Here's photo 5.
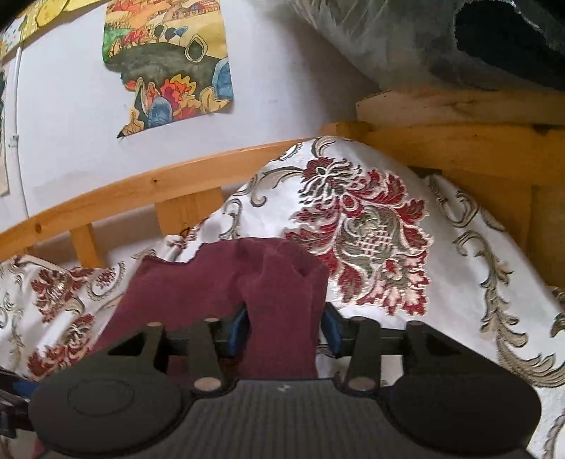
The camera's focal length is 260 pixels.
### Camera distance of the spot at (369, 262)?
21.8 cm.

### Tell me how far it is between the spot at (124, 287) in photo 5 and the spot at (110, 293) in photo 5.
2.4 cm.

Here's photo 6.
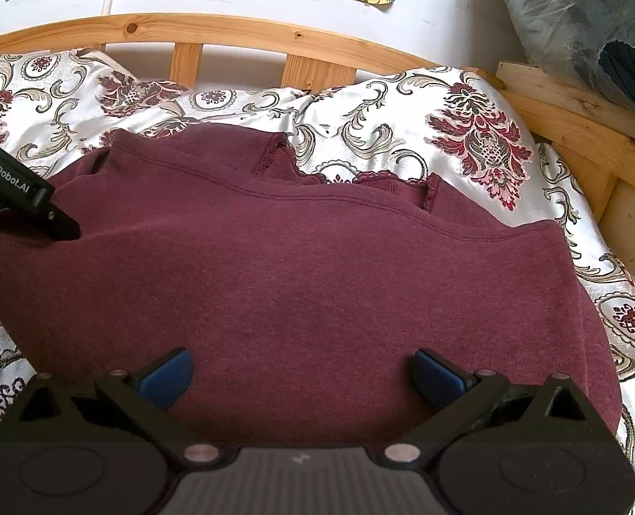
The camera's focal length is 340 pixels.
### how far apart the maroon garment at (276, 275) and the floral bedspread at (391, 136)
25.3 cm.

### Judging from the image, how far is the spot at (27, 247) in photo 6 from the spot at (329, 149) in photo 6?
29.2 cm.

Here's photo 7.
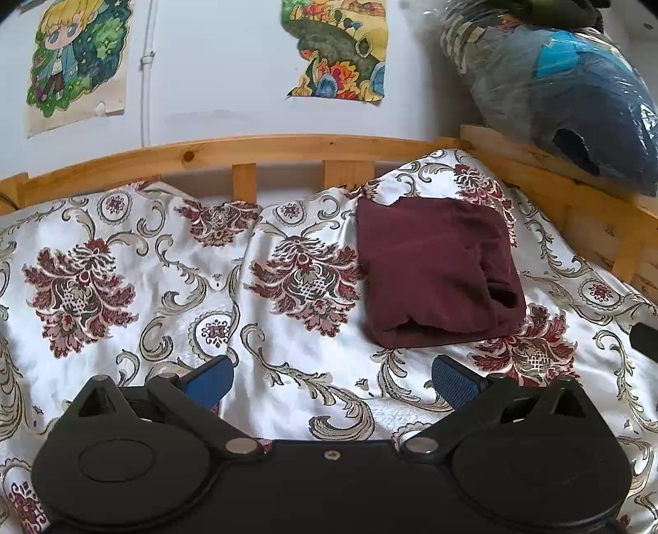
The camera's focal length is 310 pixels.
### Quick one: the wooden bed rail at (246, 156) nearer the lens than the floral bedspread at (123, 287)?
No.

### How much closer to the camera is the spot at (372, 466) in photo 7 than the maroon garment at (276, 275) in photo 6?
11.8 cm.

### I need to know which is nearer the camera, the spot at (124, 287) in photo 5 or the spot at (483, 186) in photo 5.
The spot at (483, 186) in photo 5.

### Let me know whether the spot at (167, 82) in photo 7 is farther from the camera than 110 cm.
No.

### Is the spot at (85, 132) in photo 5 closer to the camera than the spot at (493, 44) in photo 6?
Yes.

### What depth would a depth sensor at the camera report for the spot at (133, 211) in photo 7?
42.0 cm.

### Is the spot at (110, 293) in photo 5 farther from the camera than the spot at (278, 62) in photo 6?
No.

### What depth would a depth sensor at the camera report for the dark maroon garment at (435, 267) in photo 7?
35.3 cm.

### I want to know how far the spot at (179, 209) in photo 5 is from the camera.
41.1 cm.

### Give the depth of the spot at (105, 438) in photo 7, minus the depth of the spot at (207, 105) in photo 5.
-37.7 cm.

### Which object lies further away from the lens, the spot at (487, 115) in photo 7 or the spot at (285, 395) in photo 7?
The spot at (487, 115) in photo 7.

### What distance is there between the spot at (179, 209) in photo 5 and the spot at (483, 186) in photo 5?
43.3 cm.

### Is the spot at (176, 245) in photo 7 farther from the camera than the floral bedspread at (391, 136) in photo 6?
Yes.

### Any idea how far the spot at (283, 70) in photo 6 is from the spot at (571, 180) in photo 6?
46.5 cm.

